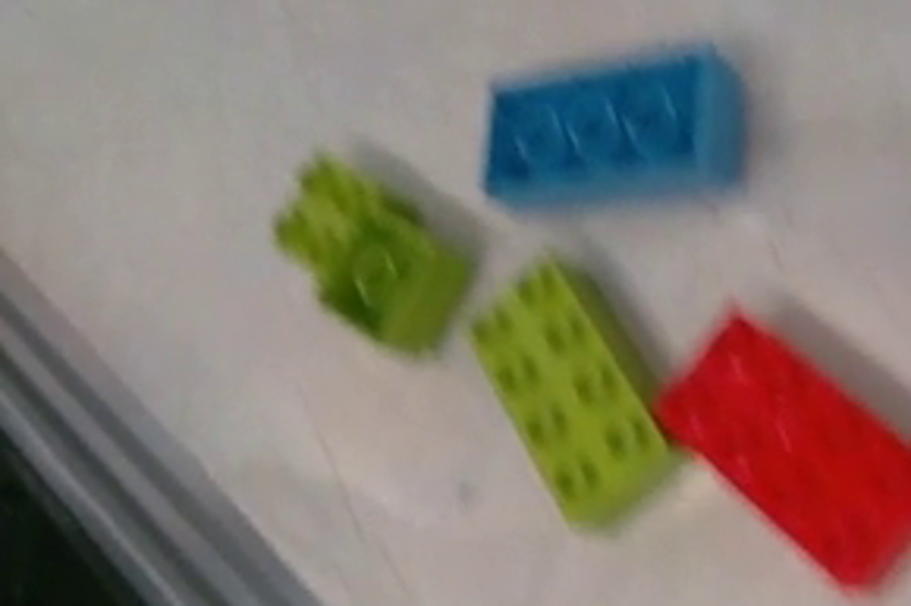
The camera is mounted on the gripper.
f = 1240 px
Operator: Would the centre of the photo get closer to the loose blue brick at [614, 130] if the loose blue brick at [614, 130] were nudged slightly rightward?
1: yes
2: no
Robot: 2: no
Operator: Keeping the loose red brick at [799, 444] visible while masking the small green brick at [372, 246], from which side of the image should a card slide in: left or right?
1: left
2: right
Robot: 1: left
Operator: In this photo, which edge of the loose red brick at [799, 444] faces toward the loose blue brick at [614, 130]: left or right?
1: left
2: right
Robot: 1: left
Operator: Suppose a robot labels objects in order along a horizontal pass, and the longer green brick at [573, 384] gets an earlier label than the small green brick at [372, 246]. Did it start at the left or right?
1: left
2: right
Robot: 2: right
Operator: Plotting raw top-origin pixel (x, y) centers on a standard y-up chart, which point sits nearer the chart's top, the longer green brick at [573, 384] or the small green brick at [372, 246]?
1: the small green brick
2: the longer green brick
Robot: 2: the longer green brick
